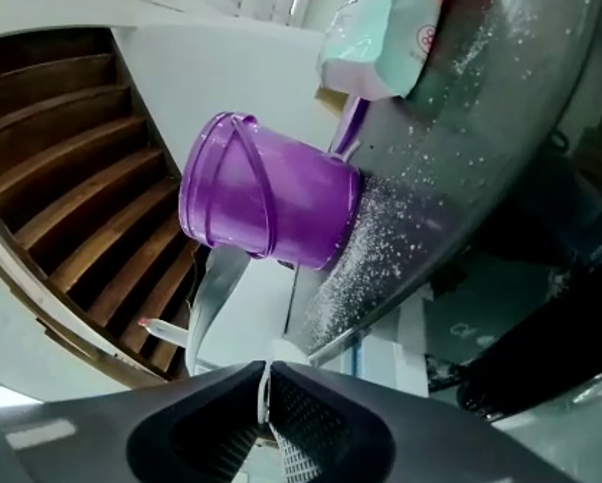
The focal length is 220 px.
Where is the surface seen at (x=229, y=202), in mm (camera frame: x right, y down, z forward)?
(-66, -37, 195)

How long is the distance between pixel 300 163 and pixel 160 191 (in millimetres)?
1570

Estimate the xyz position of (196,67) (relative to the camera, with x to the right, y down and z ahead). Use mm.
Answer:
(-631, -1141, 1098)

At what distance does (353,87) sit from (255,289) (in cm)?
45.1

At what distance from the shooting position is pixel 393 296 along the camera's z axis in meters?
0.101

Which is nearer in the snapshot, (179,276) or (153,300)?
(153,300)

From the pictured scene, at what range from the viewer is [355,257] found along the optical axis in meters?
0.164

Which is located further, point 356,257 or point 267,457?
point 267,457

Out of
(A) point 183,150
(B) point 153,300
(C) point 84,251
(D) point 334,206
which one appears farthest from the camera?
(A) point 183,150

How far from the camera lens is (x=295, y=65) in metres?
1.126

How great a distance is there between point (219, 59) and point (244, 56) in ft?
0.518

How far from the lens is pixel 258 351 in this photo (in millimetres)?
509

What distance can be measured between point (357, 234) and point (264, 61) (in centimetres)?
145.5

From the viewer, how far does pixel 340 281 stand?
17.5 cm

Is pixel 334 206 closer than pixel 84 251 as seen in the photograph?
Yes

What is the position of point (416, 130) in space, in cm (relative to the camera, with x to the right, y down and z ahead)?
(7.8, -7.3, 13.0)

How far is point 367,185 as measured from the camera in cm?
19.5

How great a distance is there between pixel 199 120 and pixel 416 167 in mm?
1606

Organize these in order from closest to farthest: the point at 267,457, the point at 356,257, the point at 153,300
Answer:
the point at 356,257 → the point at 153,300 → the point at 267,457

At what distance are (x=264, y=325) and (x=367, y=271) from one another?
1.387 feet

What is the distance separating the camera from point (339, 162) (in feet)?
0.750

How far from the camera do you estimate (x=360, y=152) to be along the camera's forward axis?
10.08 inches

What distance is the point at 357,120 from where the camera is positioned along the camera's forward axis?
0.318 metres
